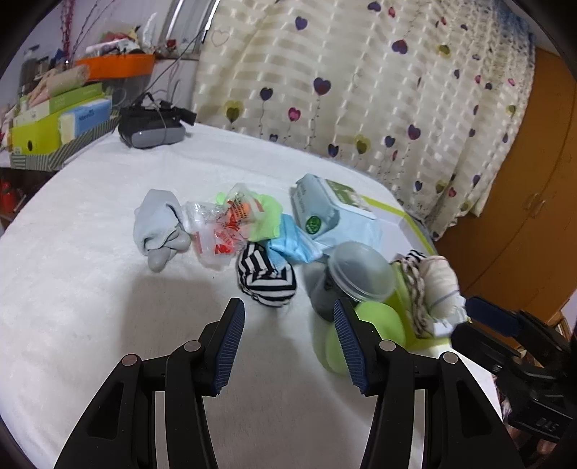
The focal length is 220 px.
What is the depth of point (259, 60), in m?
0.48
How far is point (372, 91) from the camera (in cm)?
58.8
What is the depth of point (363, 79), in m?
0.54
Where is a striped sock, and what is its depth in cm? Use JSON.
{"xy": [267, 278], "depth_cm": 18.9}
